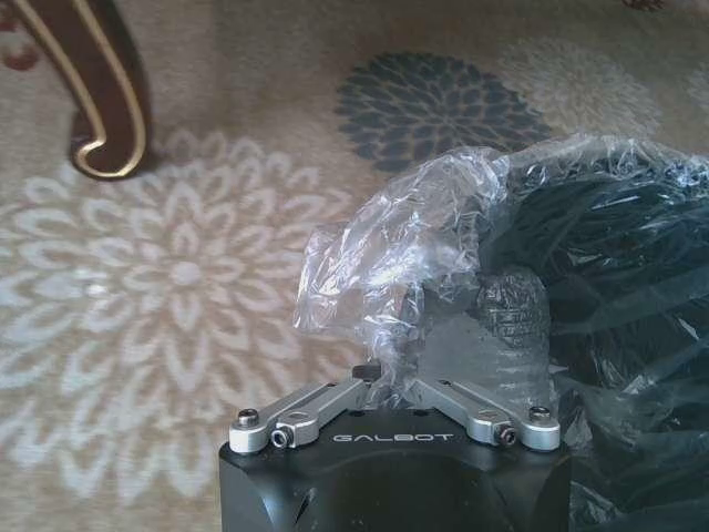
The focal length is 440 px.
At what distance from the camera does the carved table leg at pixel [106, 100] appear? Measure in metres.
0.437 m
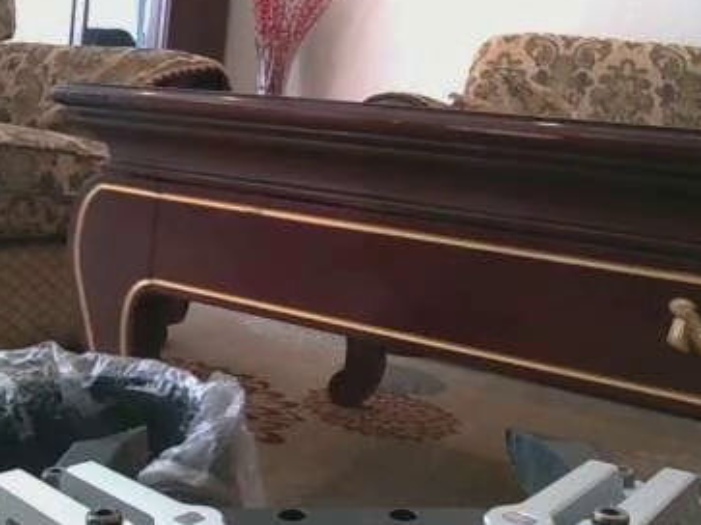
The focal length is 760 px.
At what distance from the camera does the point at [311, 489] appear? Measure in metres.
1.076 m
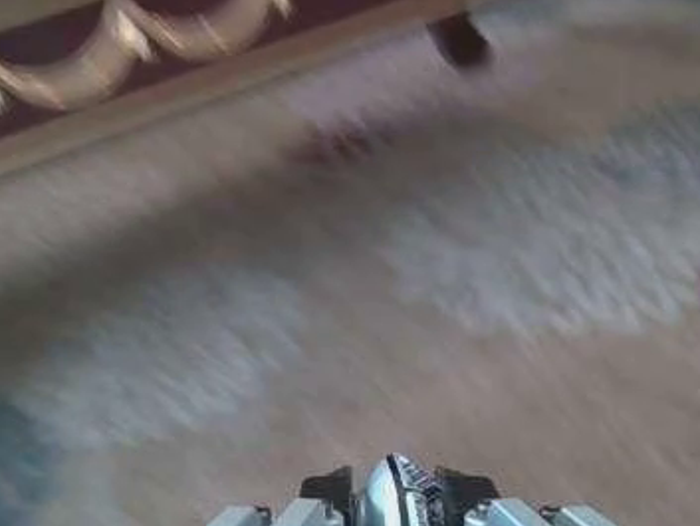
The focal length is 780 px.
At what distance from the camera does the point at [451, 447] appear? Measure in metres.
0.662 m
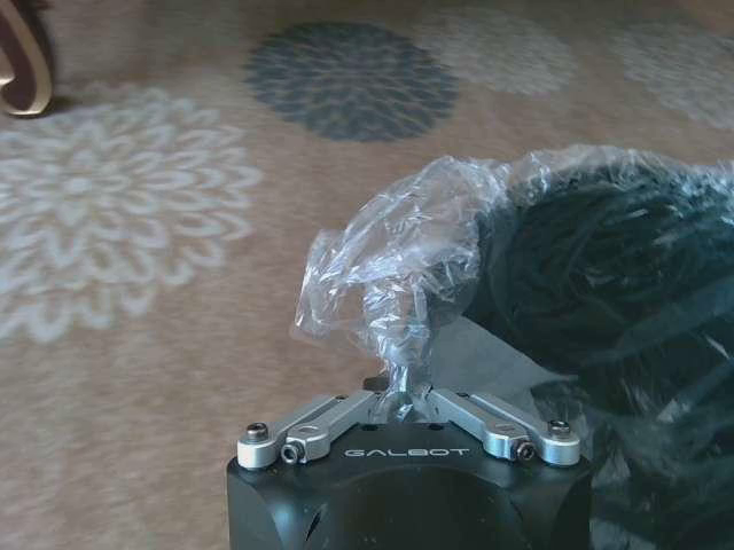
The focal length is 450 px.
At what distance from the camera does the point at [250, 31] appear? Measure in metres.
0.833 m
